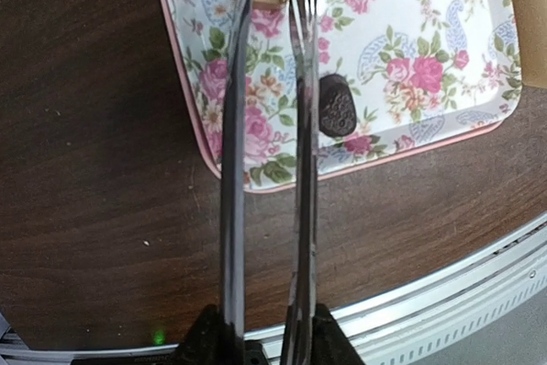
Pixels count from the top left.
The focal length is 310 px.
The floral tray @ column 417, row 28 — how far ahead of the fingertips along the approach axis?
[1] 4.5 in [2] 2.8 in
1
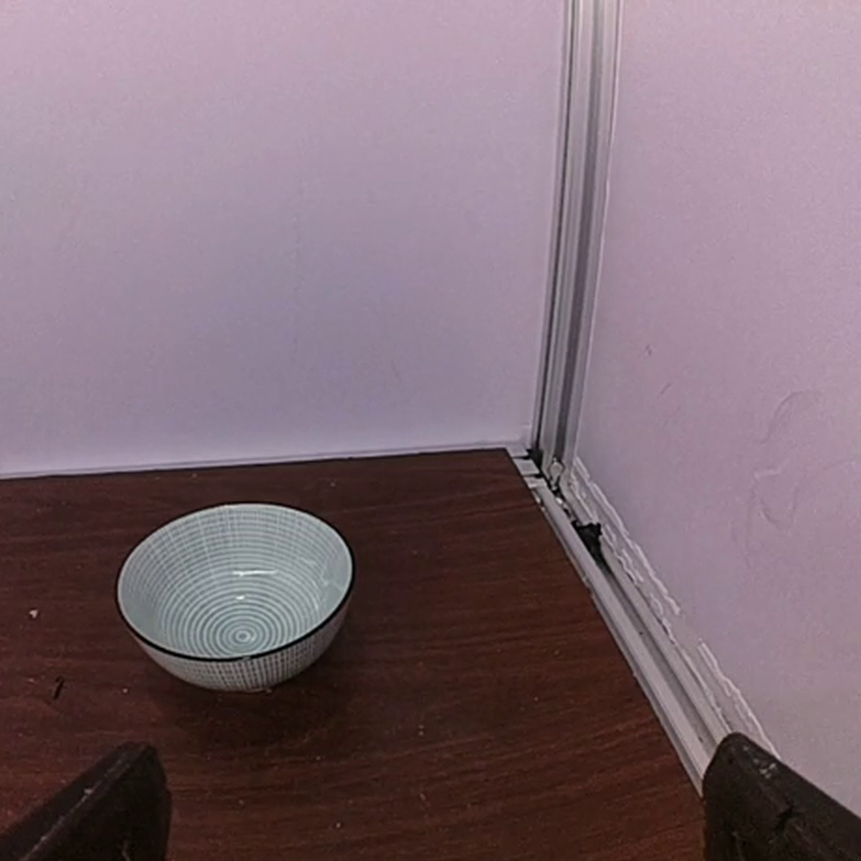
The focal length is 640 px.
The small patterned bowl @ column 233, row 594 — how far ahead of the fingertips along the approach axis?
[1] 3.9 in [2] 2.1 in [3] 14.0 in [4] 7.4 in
4
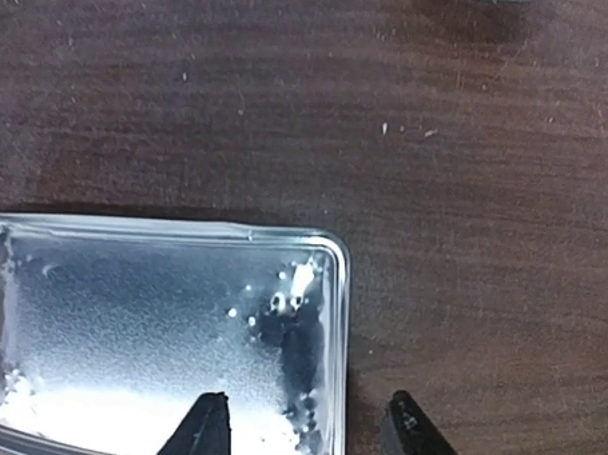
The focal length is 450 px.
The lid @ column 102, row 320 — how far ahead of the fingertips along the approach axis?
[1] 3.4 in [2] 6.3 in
1
